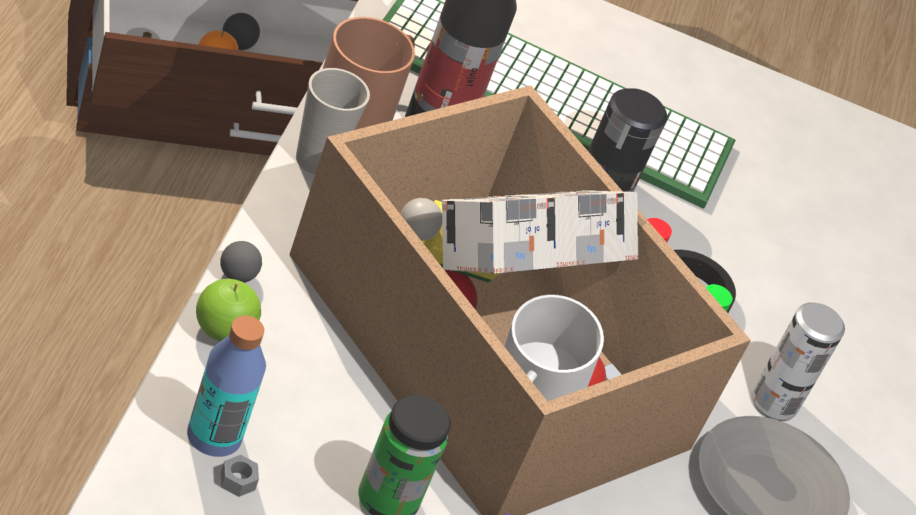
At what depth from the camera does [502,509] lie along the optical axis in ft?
6.87

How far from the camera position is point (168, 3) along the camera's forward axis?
3.35m

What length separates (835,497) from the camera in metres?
2.24

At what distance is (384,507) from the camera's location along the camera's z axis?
2059mm

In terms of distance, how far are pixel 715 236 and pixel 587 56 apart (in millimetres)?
308

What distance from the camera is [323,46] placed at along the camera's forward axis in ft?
11.22

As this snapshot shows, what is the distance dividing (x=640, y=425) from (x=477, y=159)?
372mm

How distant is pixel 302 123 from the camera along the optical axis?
2359 millimetres

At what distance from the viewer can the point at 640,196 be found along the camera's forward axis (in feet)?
8.24

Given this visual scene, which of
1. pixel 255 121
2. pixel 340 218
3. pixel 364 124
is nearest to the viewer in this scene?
pixel 340 218

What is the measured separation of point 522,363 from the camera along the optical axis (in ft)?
6.92

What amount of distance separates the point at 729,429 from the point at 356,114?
510mm

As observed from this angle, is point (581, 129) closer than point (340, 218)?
No

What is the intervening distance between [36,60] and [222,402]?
61.28 inches

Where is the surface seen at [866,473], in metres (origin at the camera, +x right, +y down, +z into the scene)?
(0.427, 0.225, 2.302)

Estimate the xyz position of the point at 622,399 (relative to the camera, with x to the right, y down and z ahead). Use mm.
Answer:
(155, 133, 2067)

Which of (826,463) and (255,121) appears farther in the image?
(255,121)
